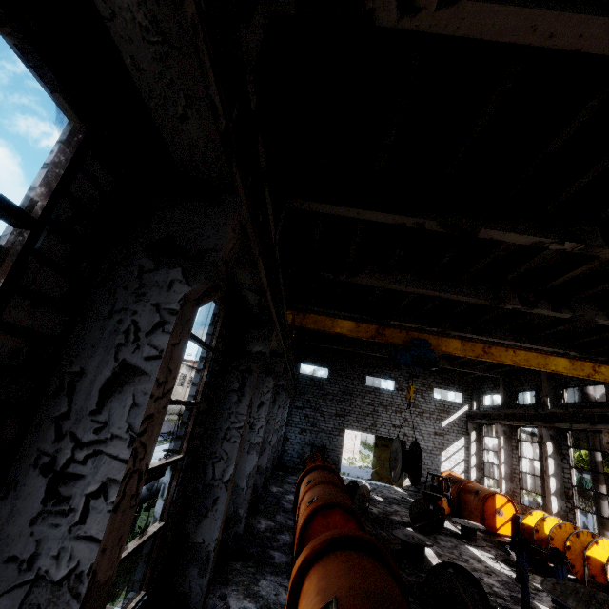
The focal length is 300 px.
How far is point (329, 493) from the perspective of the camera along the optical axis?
34.9ft

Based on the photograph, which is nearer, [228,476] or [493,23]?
[493,23]

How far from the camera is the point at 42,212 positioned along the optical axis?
2109 millimetres

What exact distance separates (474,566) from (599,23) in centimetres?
1711

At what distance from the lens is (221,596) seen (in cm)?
737

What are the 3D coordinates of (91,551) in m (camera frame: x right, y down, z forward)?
(-1.41, 1.64, 2.03)

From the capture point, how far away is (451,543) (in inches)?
581

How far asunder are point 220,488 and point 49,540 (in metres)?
4.65

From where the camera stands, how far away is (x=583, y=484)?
163ft

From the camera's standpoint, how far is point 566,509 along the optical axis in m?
17.6

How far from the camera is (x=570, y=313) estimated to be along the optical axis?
1215 centimetres

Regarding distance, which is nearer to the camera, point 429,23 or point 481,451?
point 429,23

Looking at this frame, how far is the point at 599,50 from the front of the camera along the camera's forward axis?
4.31 metres

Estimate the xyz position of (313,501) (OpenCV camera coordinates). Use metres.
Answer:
(0.30, 6.62, 10.21)

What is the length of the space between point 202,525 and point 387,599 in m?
3.52

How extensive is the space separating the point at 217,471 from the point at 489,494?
1943 centimetres

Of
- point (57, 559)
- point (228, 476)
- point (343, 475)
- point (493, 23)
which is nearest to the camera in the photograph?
point (57, 559)

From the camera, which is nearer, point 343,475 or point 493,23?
point 493,23

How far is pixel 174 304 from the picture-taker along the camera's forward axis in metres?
2.61

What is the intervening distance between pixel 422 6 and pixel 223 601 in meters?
12.2

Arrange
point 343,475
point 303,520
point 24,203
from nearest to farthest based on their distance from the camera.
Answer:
point 24,203
point 303,520
point 343,475

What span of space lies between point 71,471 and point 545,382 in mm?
25366

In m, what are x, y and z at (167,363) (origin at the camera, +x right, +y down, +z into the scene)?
(-1.15, 0.49, 2.56)
